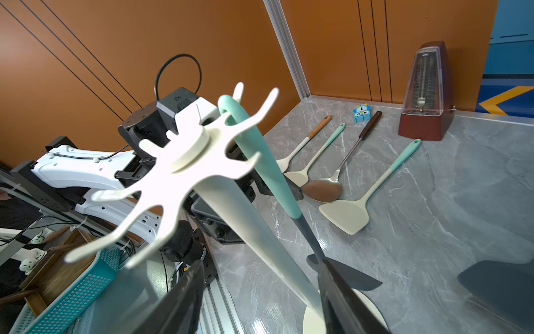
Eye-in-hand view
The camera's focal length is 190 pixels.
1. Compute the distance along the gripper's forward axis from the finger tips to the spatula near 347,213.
Close to 0.270 m.
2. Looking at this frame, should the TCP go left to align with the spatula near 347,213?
Nope
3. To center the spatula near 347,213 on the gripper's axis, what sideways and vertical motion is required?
Move the gripper 0.193 m to the right and 0.196 m down.
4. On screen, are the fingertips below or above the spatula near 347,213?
The fingertips appear below the spatula near 347,213 in the image.
